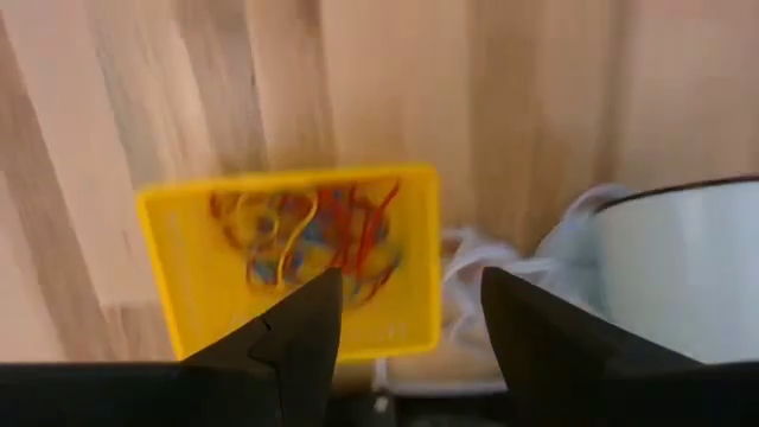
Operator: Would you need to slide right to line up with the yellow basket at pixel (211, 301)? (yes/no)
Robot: No.
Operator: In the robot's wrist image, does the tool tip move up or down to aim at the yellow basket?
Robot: The answer is down.
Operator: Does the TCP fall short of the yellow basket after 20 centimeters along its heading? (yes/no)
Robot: No.
